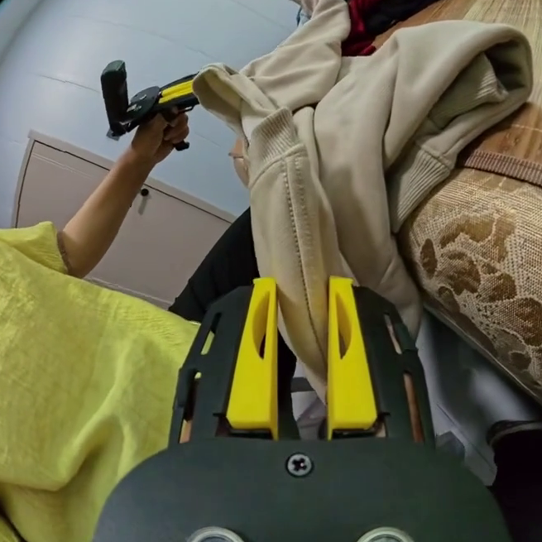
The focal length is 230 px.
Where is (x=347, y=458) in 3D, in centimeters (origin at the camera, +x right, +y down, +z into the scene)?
(1.7, 4.4, 4.1)

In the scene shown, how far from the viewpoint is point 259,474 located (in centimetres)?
4.1

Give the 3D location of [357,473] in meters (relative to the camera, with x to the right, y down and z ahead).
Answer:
(0.019, 0.046, 0.038)

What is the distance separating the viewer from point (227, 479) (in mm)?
40

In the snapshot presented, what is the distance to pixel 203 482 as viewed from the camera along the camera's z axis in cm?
4.0

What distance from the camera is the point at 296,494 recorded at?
1.41 inches

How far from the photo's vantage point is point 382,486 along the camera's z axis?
1.32 inches

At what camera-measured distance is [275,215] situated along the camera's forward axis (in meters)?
0.11

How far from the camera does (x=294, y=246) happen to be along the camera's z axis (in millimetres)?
105

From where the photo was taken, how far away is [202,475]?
1.61 inches

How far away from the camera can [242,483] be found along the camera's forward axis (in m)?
0.04
